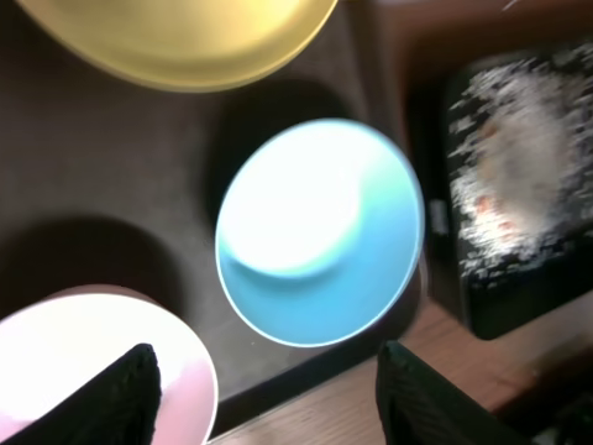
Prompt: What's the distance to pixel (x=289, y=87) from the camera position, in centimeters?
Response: 24.0cm

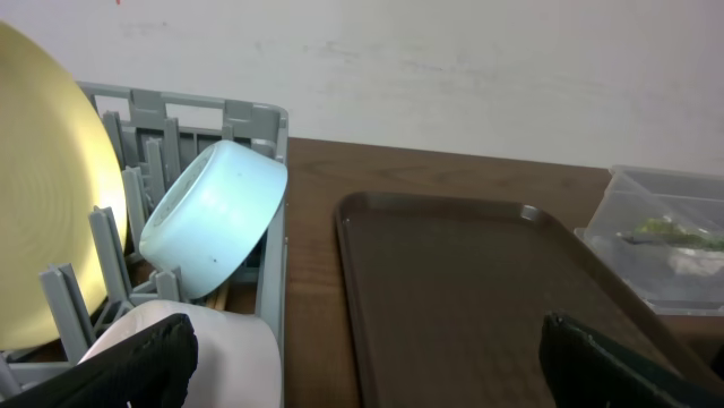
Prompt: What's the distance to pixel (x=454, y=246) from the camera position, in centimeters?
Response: 41.9cm

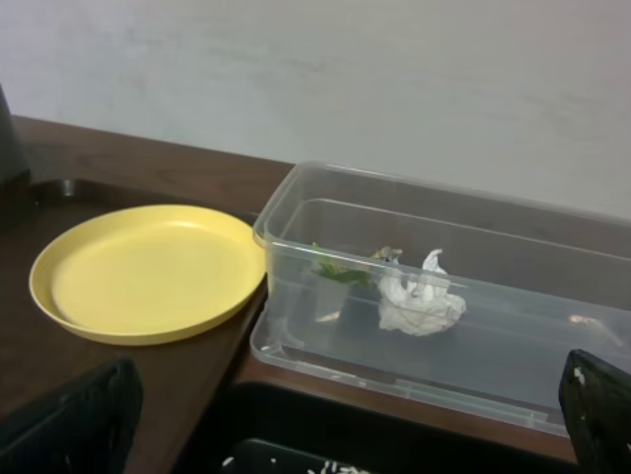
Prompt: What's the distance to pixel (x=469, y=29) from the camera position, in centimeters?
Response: 49.3cm

